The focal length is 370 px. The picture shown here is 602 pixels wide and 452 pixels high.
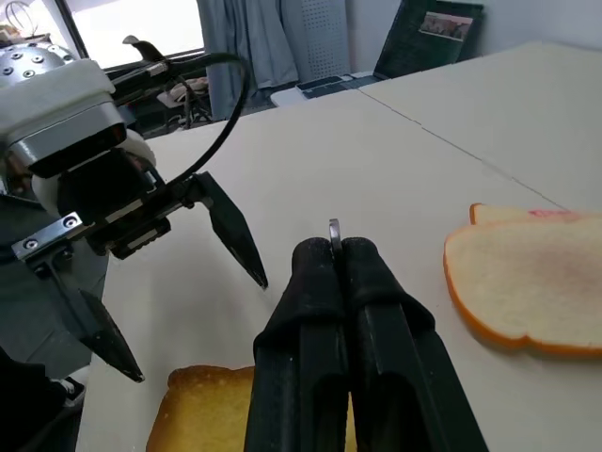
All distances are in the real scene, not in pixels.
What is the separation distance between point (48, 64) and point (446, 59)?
920 mm

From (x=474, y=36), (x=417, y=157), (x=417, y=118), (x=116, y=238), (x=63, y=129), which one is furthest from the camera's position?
(x=474, y=36)

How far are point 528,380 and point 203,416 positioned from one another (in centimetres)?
17.3

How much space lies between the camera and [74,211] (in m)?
0.176

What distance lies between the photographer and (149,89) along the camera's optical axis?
0.167 metres

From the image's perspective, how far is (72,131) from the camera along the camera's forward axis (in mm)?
135

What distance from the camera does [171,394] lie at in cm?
20.3

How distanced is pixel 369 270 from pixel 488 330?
0.545 feet

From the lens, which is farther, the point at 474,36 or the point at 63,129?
the point at 474,36

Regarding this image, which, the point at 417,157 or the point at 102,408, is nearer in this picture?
the point at 102,408

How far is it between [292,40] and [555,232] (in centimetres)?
124.1

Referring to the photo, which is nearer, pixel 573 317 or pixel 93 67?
pixel 93 67

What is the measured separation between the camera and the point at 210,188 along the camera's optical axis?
8.10 inches

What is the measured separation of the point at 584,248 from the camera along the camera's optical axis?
0.780 ft

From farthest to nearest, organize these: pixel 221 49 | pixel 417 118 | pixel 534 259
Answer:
pixel 221 49 > pixel 417 118 > pixel 534 259

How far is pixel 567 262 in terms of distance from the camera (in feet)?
0.758

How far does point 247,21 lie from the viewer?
118.2 cm

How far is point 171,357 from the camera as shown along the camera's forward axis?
24.3cm

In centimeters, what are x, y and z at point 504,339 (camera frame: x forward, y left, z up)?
(20.3, -11.4, -6.1)

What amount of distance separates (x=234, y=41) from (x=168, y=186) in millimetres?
1180

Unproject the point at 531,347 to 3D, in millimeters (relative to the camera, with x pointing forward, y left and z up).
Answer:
(214, -136, -69)

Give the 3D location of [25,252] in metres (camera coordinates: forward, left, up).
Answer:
(0.168, 0.123, -0.011)
